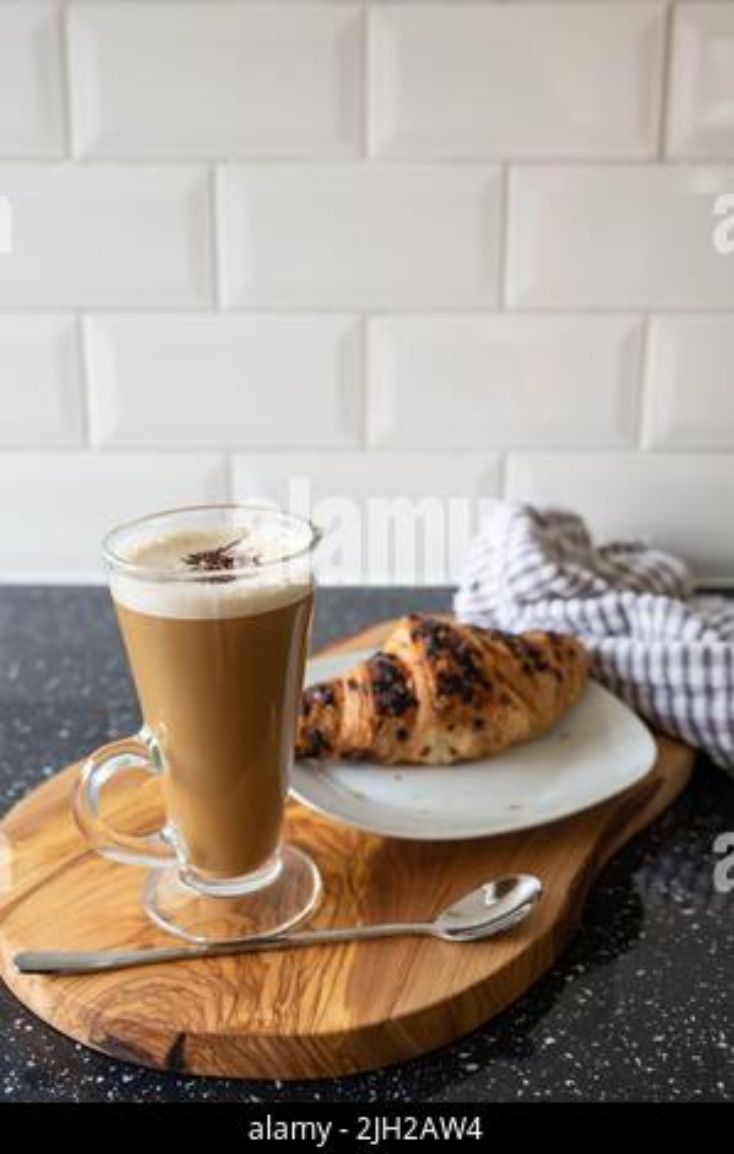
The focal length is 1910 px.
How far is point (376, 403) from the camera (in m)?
1.02
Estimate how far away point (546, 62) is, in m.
0.95
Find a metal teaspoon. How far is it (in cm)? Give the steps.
Location: (450, 924)
Edge pixels: (18, 968), (533, 904)
Size in the image = sqrt((533 - 18)**2 + (968 - 904)**2) = 519 px
Real size ~ 18.9 cm
Depth = focal length * real size / size in the image = 1910 * 18.9 / 519 = 69.6 cm
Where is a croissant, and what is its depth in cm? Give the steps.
Location: (443, 696)
Edge pixels: (298, 725), (587, 664)
Size in the image = sqrt((587 - 298)**2 + (725 - 664)**2) = 295 px
Real size ~ 12.2 cm
Depth = focal length * real size / size in the image = 1910 * 12.2 / 295 = 79.0 cm
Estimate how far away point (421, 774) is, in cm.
78.6
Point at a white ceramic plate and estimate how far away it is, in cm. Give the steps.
Location: (484, 784)
Edge pixels: (295, 796), (654, 757)
Size in the image = sqrt((654 - 295)**2 + (796 - 757)**2) = 361 px
Real size ~ 14.6 cm
Depth = focal length * real size / size in the image = 1910 * 14.6 / 361 = 77.2 cm
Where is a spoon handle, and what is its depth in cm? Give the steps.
Location: (200, 951)
Edge pixels: (18, 966), (430, 926)
Size in the image = sqrt((430 - 18)**2 + (966 - 926)**2) = 414 px
Real size ~ 14.5 cm
Depth = focal length * real size / size in the image = 1910 * 14.5 / 414 = 66.9 cm
